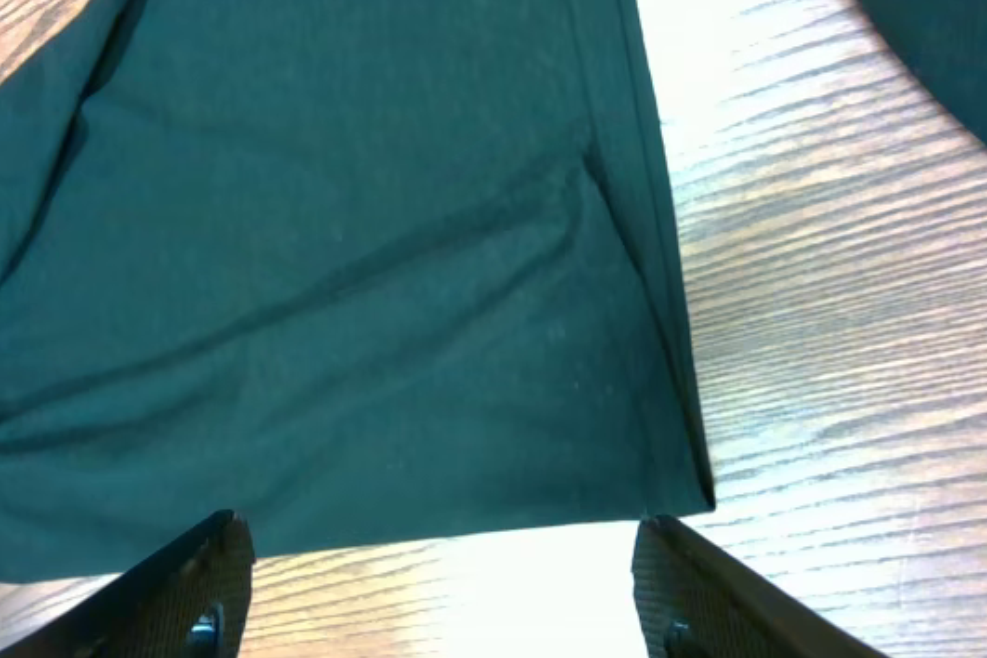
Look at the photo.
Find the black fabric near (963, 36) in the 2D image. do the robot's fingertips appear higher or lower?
lower

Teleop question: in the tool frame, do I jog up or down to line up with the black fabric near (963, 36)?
up

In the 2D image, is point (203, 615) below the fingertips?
yes

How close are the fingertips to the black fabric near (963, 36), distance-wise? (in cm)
22.8

